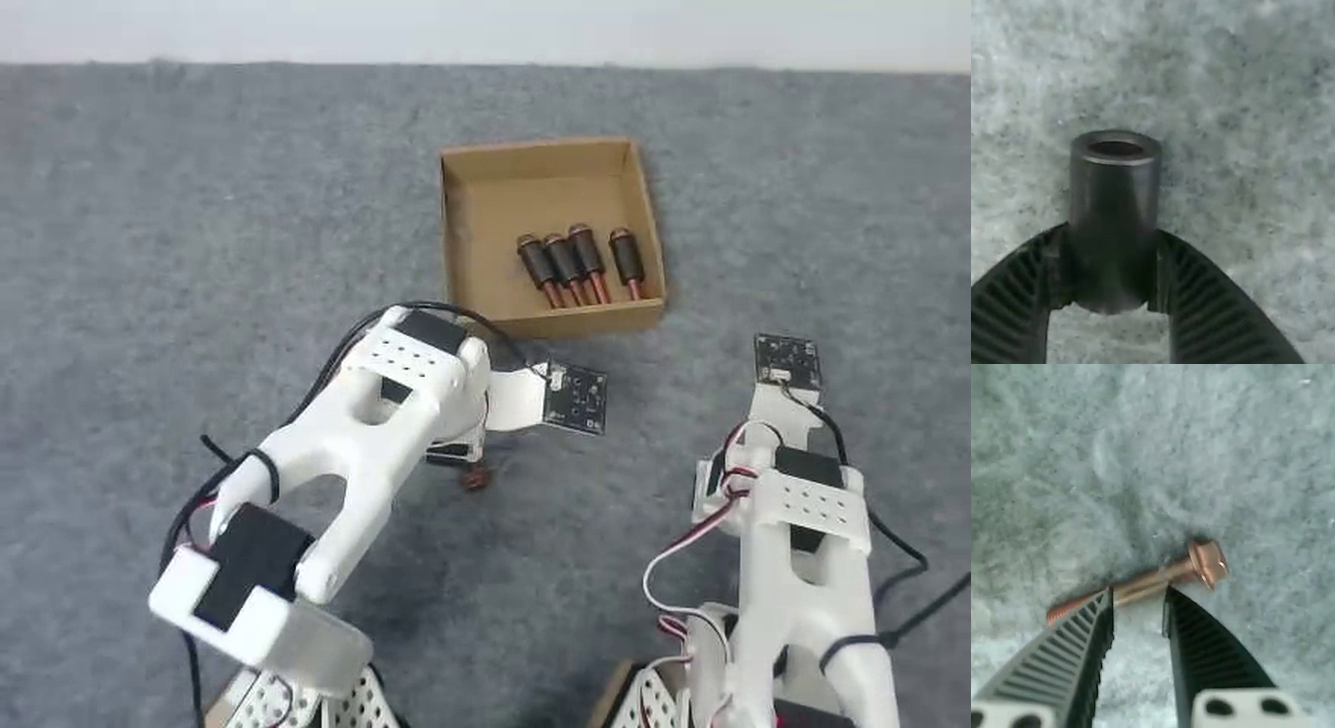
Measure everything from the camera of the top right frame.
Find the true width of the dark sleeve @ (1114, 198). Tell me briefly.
Best guess: 1.8 cm.

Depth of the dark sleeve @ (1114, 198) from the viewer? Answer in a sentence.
The dark sleeve @ (1114, 198) sits about 10.7 cm away.

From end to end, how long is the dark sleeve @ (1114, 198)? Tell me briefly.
Looks like 4.0 cm.

